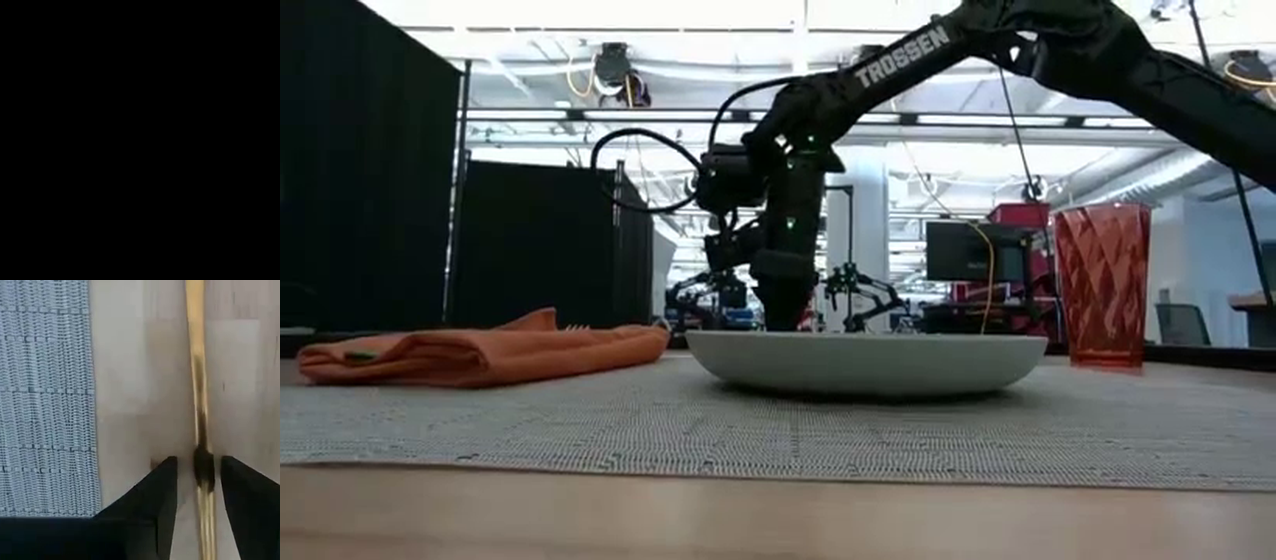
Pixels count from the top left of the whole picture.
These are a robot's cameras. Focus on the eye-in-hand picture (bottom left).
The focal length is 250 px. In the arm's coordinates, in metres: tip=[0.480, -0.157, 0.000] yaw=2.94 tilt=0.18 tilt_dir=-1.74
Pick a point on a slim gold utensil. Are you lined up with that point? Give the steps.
Slim gold utensil: pixel (197, 397)
Where the gripper would land: (198, 464)
Gap right in the image ≈ -0.002 m
Gap up in the image ≈ 0.029 m
Image right, in the arm's axes = (cos(yaw), sin(yaw)) = (cos(2.94), sin(2.94)) = (-0.980, 0.200)
Image up, in the arm's axes = (-sin(yaw), cos(yaw)) = (-0.200, -0.980)
Move = gap right * image right + gap up * image up = -0.002 * (-0.980, 0.200) + 0.029 * (-0.200, -0.980) = (-0.004, -0.029) m
Goal = tip + move = (0.480, -0.157) + (-0.004, -0.029) = (0.476, -0.186) m
Distance to move = sqrt((-0.004)^2 + (-0.029)^2) = 0.029 m
Lined up (within 0.02 m)? 0.029 >= 0.02, so no
